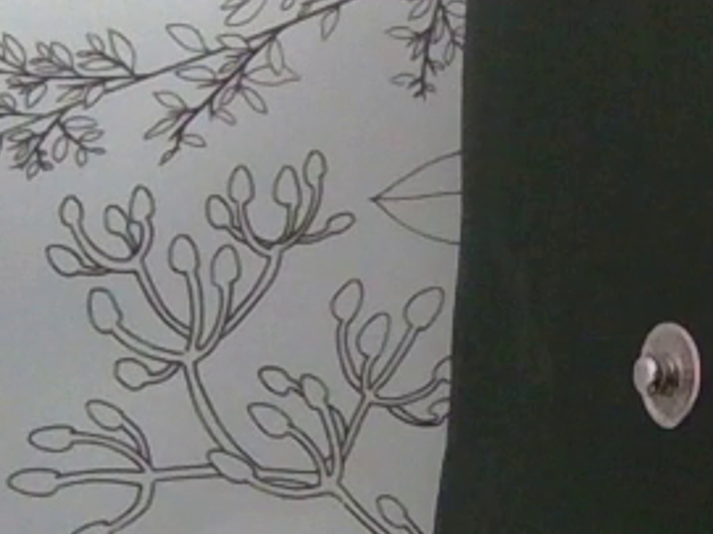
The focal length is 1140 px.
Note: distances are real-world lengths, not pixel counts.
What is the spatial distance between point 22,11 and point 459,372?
0.070 m

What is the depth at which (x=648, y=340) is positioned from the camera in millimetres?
97

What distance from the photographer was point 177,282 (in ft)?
0.497

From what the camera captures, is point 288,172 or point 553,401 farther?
point 288,172

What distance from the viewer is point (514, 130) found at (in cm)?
12.5

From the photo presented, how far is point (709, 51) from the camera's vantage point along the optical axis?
9.2 cm

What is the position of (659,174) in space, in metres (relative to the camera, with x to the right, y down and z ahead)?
(0.026, -0.008, 0.097)

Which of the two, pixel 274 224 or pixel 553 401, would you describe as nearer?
pixel 553 401

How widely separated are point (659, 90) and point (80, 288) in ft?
0.267

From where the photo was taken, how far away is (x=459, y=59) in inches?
6.07

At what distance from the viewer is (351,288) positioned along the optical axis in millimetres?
151

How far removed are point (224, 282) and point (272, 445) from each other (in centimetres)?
2.1

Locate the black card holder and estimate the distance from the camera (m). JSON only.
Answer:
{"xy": [669, 206], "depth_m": 0.096}

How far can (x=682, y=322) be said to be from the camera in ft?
0.303

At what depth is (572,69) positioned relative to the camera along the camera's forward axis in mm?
114

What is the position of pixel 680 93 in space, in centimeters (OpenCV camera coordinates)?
(2.8, -1.5, 9.5)
